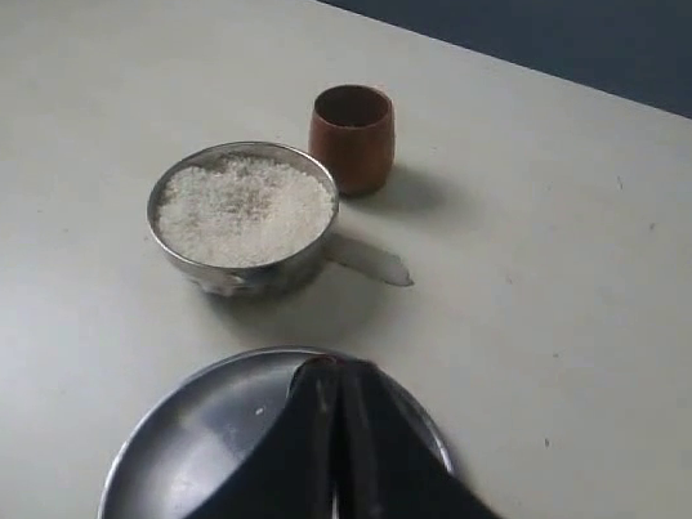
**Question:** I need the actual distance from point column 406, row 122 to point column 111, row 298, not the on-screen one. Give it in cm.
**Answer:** about 32.8 cm

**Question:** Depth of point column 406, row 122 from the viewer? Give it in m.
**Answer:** about 0.634 m

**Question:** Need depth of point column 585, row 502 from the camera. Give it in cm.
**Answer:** about 37.9 cm

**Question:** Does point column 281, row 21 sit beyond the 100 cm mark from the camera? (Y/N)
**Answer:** N

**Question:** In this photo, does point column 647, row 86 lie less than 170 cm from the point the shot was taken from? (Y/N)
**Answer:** Y

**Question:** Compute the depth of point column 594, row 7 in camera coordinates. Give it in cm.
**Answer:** about 85.2 cm

